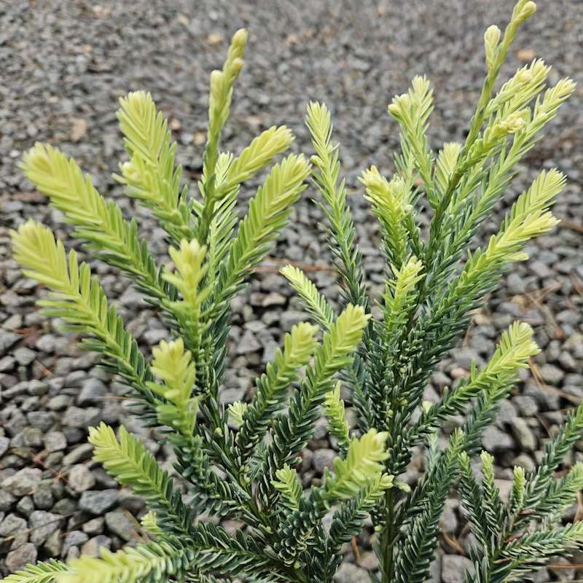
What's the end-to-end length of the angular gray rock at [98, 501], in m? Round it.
0.03 m
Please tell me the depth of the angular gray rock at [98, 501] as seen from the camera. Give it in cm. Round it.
55 cm
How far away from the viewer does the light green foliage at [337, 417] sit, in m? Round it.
0.38 m
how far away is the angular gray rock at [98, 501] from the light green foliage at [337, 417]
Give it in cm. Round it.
24 cm
